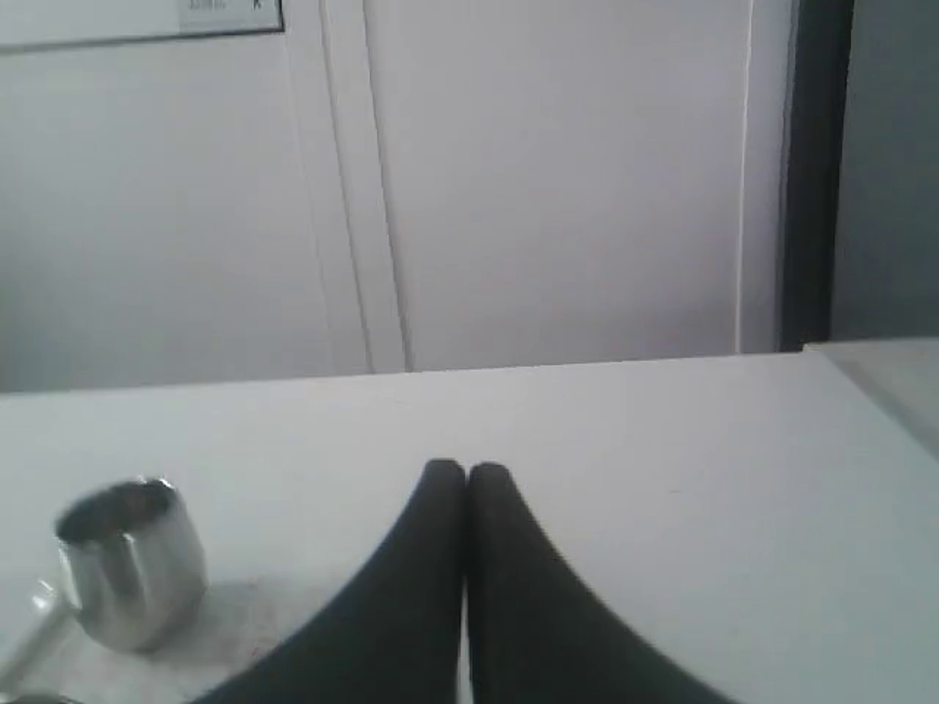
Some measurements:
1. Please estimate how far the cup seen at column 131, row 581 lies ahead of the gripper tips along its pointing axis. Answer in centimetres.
22.7 centimetres
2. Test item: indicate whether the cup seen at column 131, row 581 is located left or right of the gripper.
left
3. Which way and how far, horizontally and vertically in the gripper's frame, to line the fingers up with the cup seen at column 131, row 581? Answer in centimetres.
left: 18.2 centimetres and down: 20.2 centimetres
